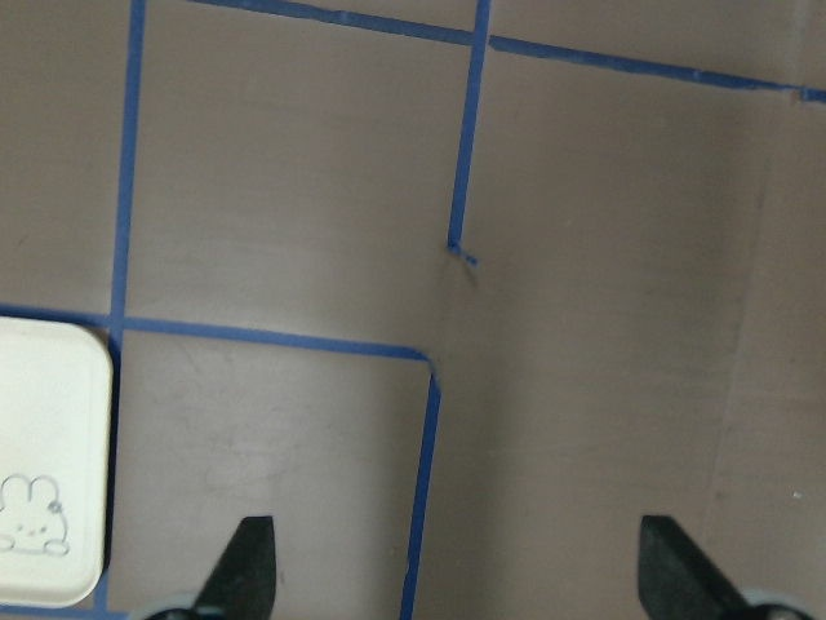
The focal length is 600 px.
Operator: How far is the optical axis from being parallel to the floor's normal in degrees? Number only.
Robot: 8
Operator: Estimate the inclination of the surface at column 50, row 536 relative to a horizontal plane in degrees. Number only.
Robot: 1
